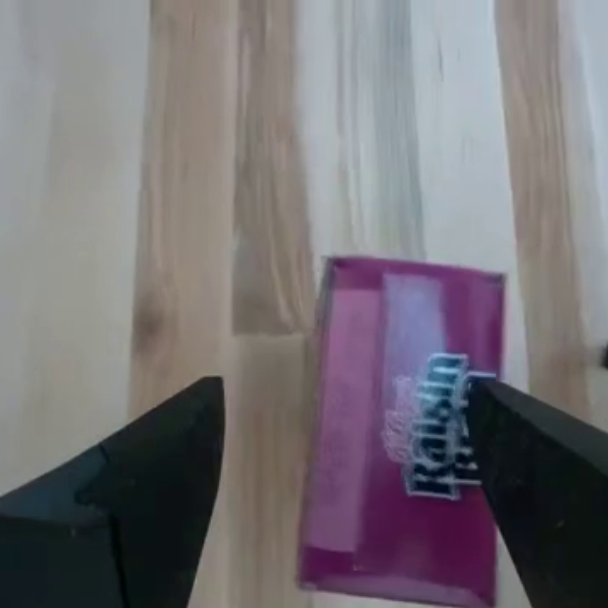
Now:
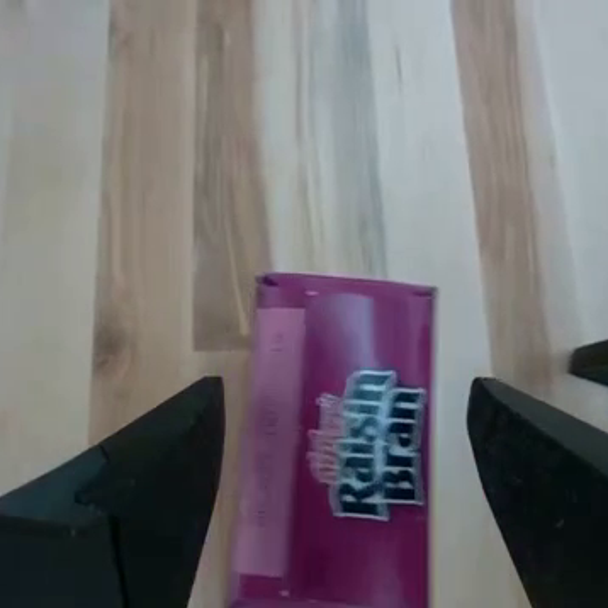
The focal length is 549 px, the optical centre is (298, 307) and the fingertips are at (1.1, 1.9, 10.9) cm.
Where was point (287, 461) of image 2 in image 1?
[361, 441]
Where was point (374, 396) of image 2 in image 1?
[447, 379]
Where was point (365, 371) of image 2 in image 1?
[439, 353]
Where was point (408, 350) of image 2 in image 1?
[478, 335]
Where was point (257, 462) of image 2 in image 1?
[331, 441]
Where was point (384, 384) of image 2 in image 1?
[456, 367]
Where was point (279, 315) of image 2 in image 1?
[351, 296]
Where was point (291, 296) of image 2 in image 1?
[362, 278]
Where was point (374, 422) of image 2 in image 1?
[447, 403]
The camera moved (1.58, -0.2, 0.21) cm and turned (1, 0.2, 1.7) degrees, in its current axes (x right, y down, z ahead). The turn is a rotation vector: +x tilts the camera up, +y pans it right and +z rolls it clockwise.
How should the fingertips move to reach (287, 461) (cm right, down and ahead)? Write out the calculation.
Match in image 1: (361, 441)
Lens distortion: small
Without the rotation = (361, 441) rotated by (-1, -0.2, -1.7) degrees = (363, 449)
Disparity in x = 363 - 287 = 76 px
Pixels from centre = 363 - 298 = 65 px
Depth = (focal length × move right - pixels from centre × move ahead) / disparity = (549 × 1.58 - 65 × 0.21) / 76 = (867.42 - 13.65) / 76 = 853.77 / 76 = 11.2 cm
Right of the camera = (x - centre x) × depth / focal length = (287 - 298) × 11.2 / 549 = -0.2 cm
Down from the camera = (y - centre y) × depth / focal length = (461 - 307) × 11.2 / 549 = 3.1 cm
From the fingertips = (right, down, depth) - fingertips = (-0.2, 3.1, 11.2) - (1.1, 1.9, 10.9) = (-1.3, 1.2, 0.3) cm
Would the fingertips close on that exact spot? maybe
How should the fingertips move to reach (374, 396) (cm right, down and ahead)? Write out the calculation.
Match in image 1: (447, 379)
Lens distortion: small
Without the rotation = (447, 379) rotated by (-1, -0.2, -1.7) degrees = (448, 384)
Disparity in x = 448 - 374 = 74 px
Pixels from centre = 448 - 298 = 150 px
Depth = (focal length × move right - pixels from centre × move ahead) / disparity = (549 × 1.58 - 150 × 0.21) / 74 = (867.42 - 31.5) / 74 = 835.92 / 74 = 11.3 cm
Right of the camera = (x - centre x) × depth / focal length = (374 - 298) × 11.3 / 549 = 1.6 cm
Down from the camera = (y - centre y) × depth / focal length = (396 - 307) × 11.3 / 549 = 1.8 cm
From the fingertips = (right, down, depth) - fingertips = (1.6, 1.8, 11.3) - (1.1, 1.9, 10.9) = (0.5, -0.1, 0.4) cm
Would the fingertips close on that exact spot? yes
